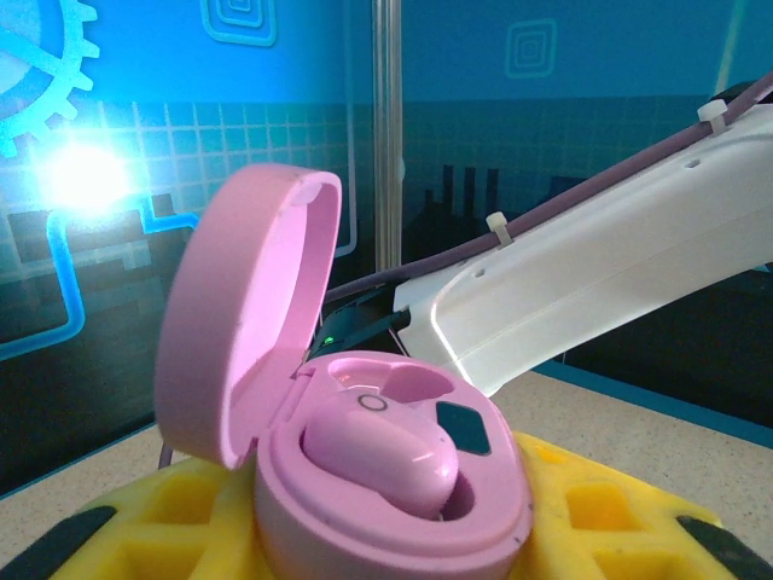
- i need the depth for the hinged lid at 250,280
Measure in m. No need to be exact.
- 0.05m
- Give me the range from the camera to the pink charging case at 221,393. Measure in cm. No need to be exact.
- 5cm
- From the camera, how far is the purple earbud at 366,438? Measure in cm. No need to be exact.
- 6cm
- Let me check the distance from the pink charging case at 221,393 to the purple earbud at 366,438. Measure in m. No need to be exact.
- 0.02m
